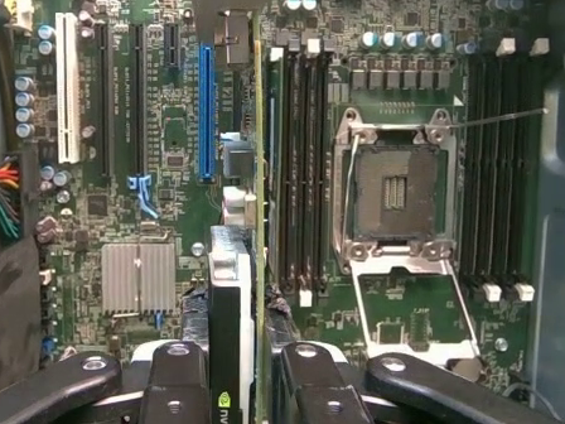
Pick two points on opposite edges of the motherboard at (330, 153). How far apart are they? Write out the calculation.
Physical span: about 30.4 cm
Edges: (39, 151), (533, 156)
Span in the image = sqrt((533 - 39)^2 + (156 - 151)^2) = 494 px
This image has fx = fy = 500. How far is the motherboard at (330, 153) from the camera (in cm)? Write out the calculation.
Distance from the camera = focal length * physical span / span in the image = 500 * 30.4 / 494 = 30.8 cm
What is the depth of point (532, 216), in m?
0.308
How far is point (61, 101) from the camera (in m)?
0.288
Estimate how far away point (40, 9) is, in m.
0.294
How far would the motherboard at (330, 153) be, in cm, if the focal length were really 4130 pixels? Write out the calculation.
Distance from the camera = focal length * physical span / span in the image = 4130 * 30.4 / 494 = 254.2 cm
